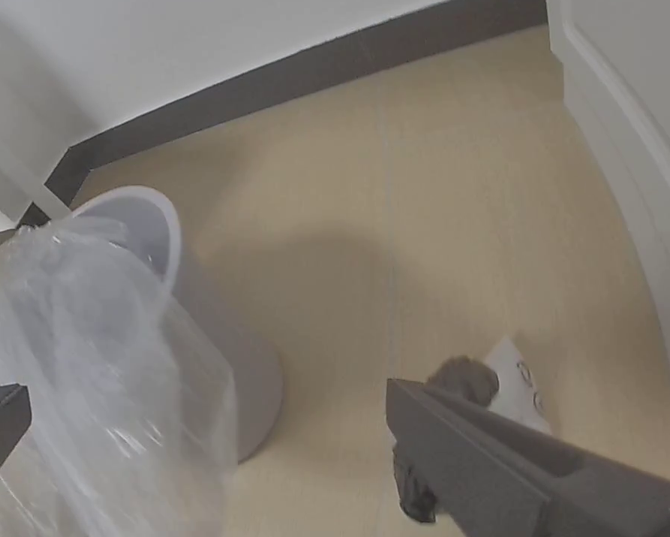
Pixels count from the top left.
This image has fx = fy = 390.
Q: Tell me the distance between the camera and the spot at pixel (346,492). I need it in centimeters.
A: 35.2
Q: Between the spot at pixel (528,11) and the spot at pixel (301,463), how far is it in centimeters?
A: 72.5
Q: Compute the depth of the spot at pixel (301,463) in camera coordinates. I need it in centimeters.
A: 37.8
Q: How far apart are the spot at pixel (268,396) and the spot at pixel (346,492) in real space, point to point in centimeters?
A: 11.8
